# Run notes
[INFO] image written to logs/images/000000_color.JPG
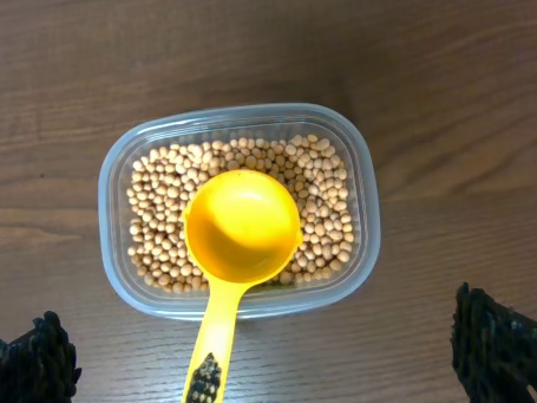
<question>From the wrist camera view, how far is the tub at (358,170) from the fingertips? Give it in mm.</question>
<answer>150 millimetres</answer>
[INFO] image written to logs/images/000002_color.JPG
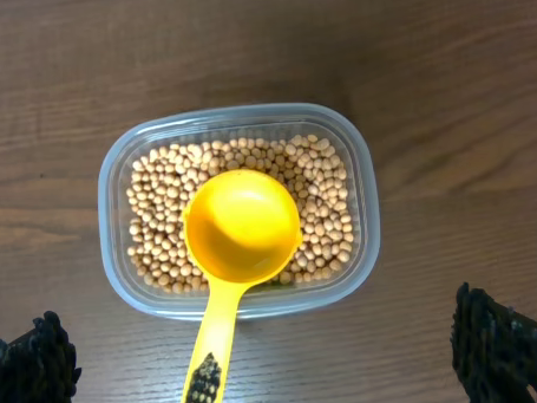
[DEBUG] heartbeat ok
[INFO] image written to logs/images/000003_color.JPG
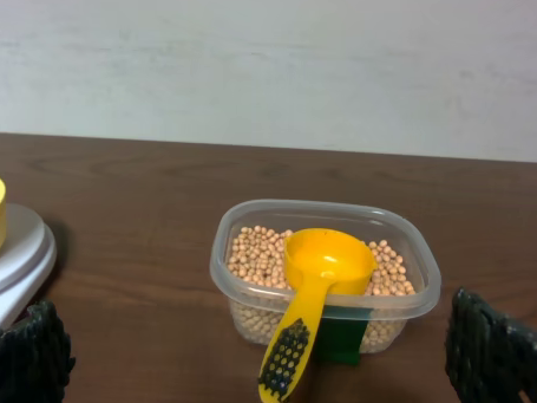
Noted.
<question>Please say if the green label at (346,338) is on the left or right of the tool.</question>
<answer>Right</answer>
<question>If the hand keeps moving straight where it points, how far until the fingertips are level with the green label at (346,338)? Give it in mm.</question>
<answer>129 millimetres</answer>
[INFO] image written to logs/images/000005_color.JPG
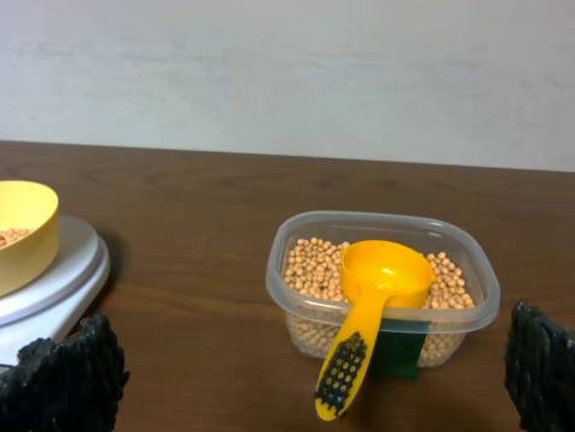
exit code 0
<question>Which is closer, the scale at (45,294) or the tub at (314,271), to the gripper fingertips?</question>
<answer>The tub</answer>
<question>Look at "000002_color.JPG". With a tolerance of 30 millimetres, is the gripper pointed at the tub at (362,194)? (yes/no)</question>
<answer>No</answer>
